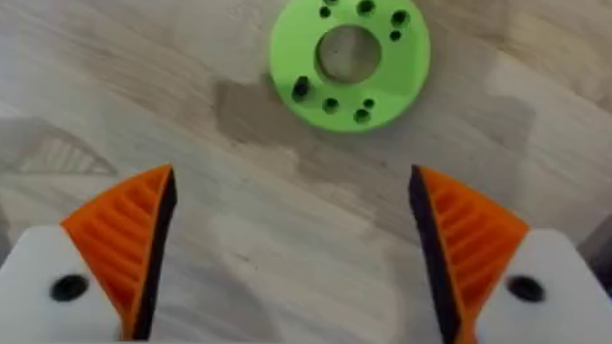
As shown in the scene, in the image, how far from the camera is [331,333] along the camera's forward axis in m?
0.38

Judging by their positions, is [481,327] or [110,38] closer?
[481,327]

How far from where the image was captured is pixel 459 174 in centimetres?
30.6

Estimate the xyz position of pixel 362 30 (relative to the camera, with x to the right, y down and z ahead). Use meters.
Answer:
(0.032, -0.081, 0.269)

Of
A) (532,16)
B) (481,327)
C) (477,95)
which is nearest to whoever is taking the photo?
(481,327)

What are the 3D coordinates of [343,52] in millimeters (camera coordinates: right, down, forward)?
(22, -71, 277)

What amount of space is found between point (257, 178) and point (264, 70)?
7.5 centimetres

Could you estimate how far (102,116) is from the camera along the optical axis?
1.022ft

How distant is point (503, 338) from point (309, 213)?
0.23 metres

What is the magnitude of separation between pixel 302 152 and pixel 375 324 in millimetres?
153

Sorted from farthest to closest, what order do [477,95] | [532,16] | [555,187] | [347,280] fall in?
[347,280], [555,187], [477,95], [532,16]

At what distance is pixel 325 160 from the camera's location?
0.31m

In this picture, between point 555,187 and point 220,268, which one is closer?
point 555,187

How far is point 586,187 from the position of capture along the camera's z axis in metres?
0.30

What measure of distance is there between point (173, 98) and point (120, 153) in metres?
0.06

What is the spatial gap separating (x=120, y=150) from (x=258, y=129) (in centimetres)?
9.9

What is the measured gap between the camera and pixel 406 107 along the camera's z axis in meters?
0.29

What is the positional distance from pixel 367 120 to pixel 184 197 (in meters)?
0.14

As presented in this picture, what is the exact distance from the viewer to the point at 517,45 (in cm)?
26.9

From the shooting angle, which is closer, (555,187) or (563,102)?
(563,102)

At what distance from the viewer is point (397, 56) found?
257mm

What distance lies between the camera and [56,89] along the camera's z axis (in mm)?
306

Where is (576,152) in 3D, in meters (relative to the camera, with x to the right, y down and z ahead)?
(0.165, -0.012, 0.293)
